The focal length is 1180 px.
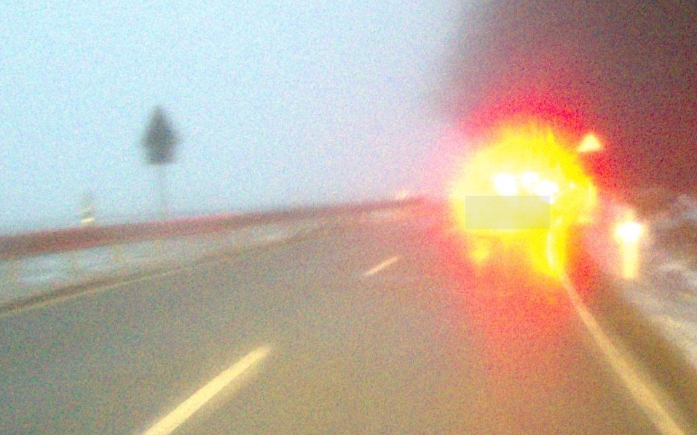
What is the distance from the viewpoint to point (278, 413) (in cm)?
758

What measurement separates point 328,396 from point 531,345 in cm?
302

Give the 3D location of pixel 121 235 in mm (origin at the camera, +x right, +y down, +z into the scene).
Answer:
(-3549, 259, 18814)

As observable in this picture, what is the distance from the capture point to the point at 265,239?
26.8 m

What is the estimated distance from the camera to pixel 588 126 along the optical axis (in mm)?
41903

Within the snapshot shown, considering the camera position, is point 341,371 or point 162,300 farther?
point 162,300

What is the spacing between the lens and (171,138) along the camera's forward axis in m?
22.4

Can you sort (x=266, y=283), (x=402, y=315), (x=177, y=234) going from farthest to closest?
(x=177, y=234), (x=266, y=283), (x=402, y=315)

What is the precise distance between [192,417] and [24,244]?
28.0 feet

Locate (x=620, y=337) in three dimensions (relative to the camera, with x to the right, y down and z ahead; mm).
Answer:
(2559, 1077, 10952)

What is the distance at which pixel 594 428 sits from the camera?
7.19 metres

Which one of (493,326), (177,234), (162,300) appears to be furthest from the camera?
(177,234)

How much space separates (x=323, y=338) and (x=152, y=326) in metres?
2.01

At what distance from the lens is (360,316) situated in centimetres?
1284

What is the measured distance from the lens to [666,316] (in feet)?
38.6

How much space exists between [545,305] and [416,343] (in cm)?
331

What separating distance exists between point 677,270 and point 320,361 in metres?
11.7

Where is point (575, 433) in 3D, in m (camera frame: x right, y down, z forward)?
(1.35, 1.23, 6.98)

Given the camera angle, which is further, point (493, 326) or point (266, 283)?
point (266, 283)

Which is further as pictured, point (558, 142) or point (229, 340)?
point (558, 142)

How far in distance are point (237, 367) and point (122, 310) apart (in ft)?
14.6

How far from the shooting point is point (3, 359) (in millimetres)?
9832

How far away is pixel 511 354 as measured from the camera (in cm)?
1007
